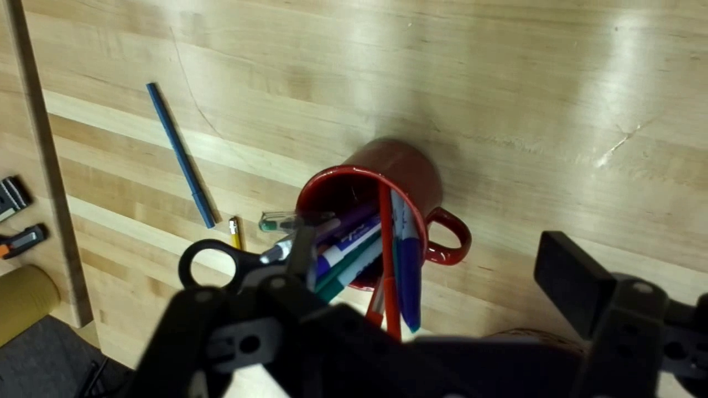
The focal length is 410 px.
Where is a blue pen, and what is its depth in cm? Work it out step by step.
Position in the image: (200, 199)
Edges: (149, 83), (212, 227)
Apparent span = √((212 − 149)² + (227 − 83)²) = 157 px
Physical span ≈ 15.0 cm
Depth = focal length × physical span / apparent span = 410 × 15.0 / 157 = 39.2 cm
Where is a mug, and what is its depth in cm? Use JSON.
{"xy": [389, 162], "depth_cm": 26.6}
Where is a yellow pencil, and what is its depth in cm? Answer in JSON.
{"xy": [234, 219], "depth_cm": 41.0}
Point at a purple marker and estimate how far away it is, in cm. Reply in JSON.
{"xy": [355, 238], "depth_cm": 27.2}
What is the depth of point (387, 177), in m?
0.240
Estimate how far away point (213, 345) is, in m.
0.096
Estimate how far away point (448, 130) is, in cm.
29.4
